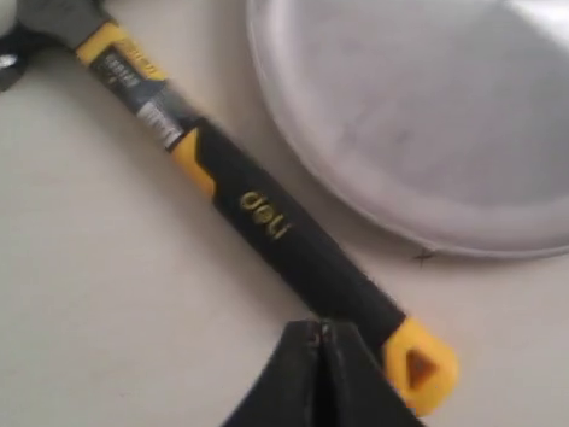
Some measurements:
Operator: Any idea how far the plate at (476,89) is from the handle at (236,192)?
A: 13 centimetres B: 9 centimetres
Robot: A
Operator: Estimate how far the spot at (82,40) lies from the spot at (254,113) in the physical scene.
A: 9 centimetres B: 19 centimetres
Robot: A
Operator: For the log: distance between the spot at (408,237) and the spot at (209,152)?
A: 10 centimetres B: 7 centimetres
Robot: A
